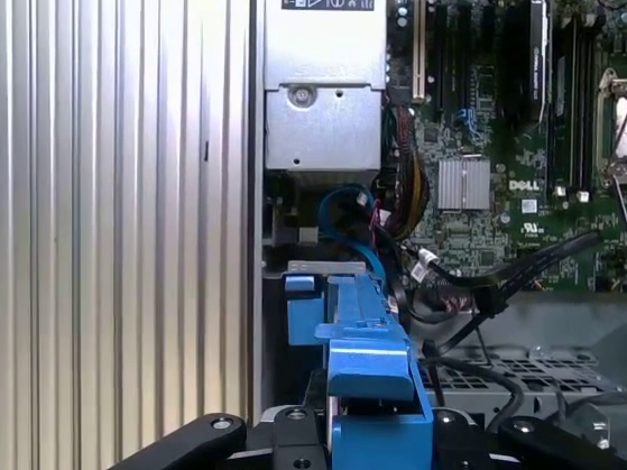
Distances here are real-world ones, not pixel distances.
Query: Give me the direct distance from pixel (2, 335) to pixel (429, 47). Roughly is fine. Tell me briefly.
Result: Somewhere around 47 cm.
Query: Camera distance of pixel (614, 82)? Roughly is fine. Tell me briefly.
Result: Somewhere near 37 cm.
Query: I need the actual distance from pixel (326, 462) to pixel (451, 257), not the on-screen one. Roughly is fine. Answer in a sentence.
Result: I'd say 31 cm.
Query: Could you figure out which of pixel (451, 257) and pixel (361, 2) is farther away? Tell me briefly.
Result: Pixel (451, 257), by depth.
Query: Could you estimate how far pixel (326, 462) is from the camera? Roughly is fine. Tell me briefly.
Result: 9 cm.
